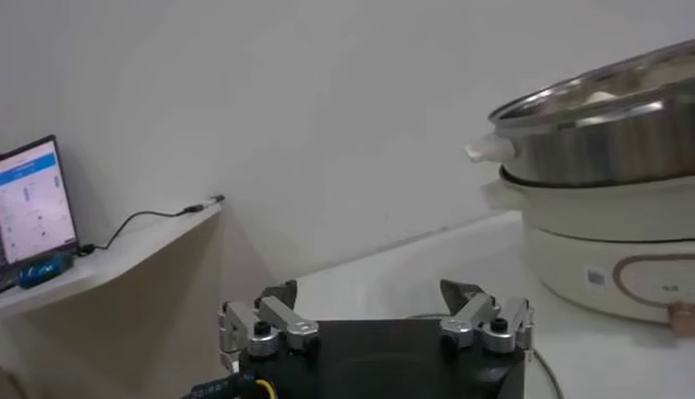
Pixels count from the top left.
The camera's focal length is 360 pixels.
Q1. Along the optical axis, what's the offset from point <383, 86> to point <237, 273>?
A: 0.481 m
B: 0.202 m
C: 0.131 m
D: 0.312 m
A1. C

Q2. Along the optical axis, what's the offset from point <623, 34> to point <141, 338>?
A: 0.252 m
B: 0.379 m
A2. A

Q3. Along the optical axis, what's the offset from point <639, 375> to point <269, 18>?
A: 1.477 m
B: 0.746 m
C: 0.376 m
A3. C

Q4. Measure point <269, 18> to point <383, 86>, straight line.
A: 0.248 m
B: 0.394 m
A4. A

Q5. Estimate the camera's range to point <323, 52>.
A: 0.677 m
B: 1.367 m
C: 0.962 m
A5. A

